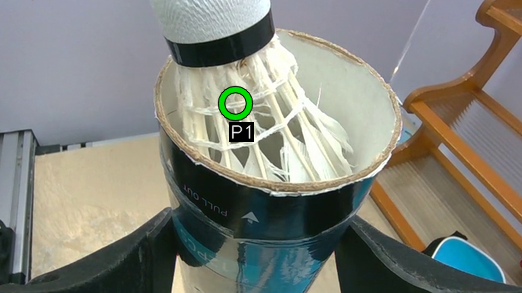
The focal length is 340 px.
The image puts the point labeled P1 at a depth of eight centimetres.
